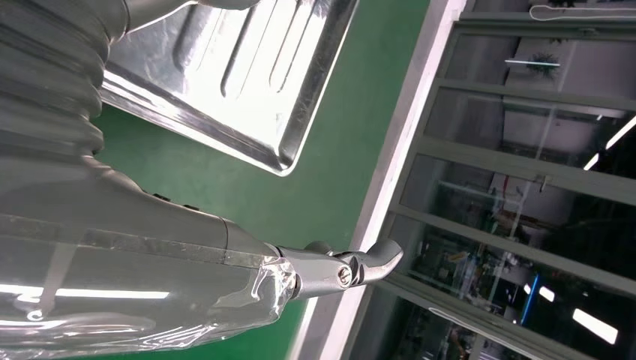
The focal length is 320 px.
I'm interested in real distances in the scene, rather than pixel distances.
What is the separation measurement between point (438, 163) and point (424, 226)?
0.526 metres

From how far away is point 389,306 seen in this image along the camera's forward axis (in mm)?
2572

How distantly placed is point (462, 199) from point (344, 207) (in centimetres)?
215.9

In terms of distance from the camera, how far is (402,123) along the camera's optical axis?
242.0 cm

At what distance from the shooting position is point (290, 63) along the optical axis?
294 mm

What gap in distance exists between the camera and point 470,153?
246.7 cm

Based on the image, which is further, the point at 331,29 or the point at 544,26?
the point at 544,26

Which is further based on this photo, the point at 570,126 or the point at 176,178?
the point at 570,126

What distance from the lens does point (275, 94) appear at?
290 millimetres

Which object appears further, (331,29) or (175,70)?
(331,29)

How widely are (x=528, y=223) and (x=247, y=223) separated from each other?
2431mm

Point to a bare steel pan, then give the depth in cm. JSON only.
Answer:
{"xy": [232, 67], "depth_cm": 25.0}

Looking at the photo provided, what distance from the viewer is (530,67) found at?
2457 millimetres

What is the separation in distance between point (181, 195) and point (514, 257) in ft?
8.244

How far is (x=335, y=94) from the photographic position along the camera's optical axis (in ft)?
1.671

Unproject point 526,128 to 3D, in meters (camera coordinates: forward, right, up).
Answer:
(2.401, 1.572, 0.409)

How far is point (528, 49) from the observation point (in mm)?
2481

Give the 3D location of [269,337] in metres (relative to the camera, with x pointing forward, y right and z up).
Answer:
(0.621, -0.092, -0.298)
